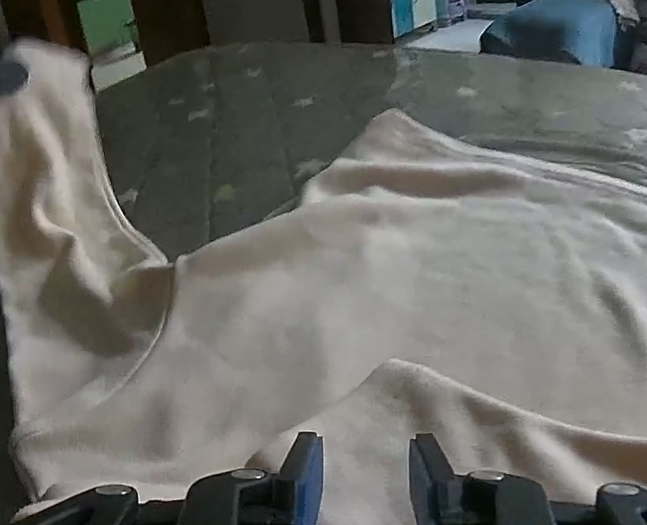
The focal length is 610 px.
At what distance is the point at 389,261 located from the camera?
0.29 metres

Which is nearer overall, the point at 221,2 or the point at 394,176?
the point at 394,176

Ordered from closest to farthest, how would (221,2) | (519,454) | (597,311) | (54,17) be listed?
(519,454), (597,311), (221,2), (54,17)

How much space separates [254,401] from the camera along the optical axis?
0.22 metres

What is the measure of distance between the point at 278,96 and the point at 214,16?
257.3cm

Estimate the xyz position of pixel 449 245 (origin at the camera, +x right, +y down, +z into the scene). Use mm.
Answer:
(63, -9, 302)

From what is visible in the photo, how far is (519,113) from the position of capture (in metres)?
0.46

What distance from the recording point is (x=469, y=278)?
277 mm

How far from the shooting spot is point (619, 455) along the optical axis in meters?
0.17

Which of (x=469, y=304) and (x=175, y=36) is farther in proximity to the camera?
(x=175, y=36)

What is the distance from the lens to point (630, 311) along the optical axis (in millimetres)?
238

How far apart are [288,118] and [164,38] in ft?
9.68

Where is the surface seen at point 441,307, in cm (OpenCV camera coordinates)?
(5.1, 1.9, 26.1)

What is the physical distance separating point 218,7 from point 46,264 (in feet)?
9.30

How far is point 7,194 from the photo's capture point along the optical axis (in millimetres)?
302

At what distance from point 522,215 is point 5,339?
11.41 inches

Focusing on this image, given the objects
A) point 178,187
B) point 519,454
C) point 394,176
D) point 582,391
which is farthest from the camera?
point 178,187

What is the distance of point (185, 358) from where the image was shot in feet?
0.80

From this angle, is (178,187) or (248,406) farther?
(178,187)

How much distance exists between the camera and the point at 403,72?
0.58 metres

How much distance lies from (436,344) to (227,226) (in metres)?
0.17

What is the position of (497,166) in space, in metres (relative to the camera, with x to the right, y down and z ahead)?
(0.105, -0.060, 0.361)

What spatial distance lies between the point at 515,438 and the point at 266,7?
2.79 meters
